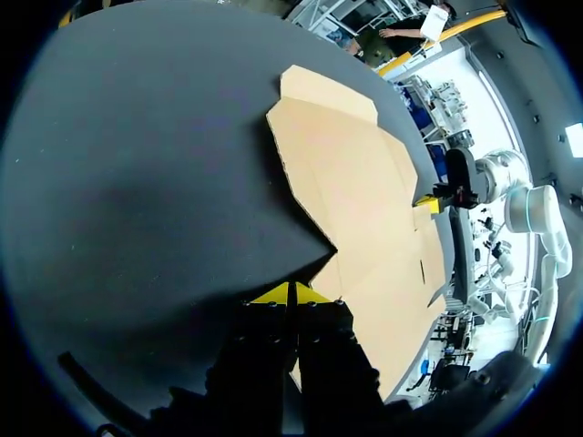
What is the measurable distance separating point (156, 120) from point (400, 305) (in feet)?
0.944

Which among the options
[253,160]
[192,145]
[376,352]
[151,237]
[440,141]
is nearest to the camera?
[151,237]

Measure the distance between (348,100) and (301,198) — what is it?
175 mm

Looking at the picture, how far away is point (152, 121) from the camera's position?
8.4 centimetres

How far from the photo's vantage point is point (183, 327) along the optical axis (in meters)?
0.072

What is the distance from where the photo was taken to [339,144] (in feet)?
0.576

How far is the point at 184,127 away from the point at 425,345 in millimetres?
466

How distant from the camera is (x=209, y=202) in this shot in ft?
0.321

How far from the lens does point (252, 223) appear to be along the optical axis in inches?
4.34

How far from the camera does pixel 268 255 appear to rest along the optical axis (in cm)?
11.1

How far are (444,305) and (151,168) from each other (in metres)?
0.430

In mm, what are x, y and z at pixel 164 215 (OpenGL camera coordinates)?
(-65, -1, -82)

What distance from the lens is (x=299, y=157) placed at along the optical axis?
5.09 inches

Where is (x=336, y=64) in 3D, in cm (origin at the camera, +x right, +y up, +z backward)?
(7.9, 27.1, -26.5)

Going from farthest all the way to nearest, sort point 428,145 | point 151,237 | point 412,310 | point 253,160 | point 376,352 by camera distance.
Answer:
1. point 428,145
2. point 412,310
3. point 376,352
4. point 253,160
5. point 151,237

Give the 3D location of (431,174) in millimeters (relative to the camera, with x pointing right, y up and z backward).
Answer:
(403, 115, -447)

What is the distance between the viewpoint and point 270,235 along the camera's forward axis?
0.376 ft

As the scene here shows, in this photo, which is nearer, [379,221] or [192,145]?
[192,145]

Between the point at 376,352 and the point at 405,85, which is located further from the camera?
the point at 405,85

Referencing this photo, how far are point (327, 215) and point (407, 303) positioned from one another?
0.179 m

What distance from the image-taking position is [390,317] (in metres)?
0.168

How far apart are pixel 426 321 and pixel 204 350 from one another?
323 mm

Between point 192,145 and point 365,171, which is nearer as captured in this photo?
point 192,145
